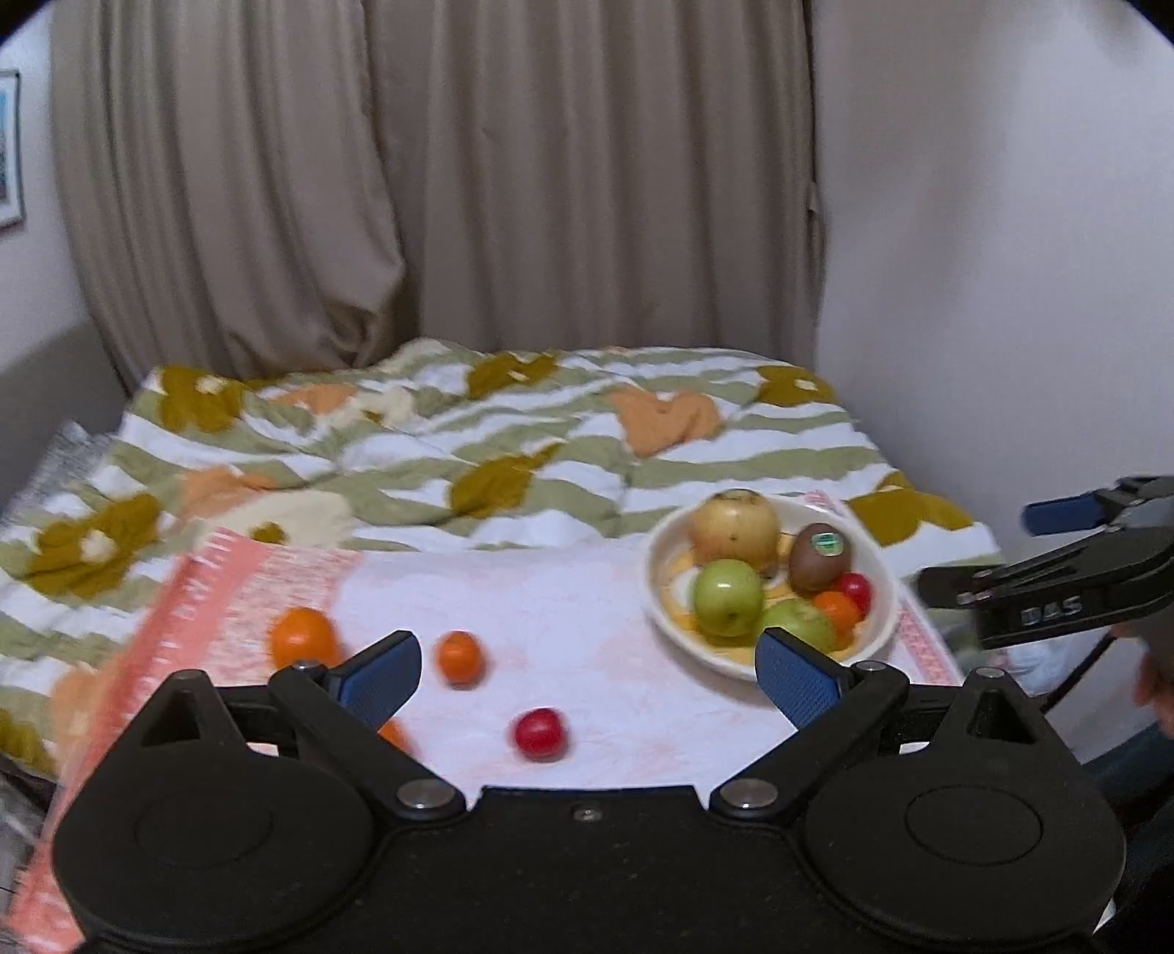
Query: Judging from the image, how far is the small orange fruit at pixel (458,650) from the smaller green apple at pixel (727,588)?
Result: 0.184 m.
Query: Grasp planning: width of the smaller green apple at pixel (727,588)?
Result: 0.049 m.
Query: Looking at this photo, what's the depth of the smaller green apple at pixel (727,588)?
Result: 0.356 m.
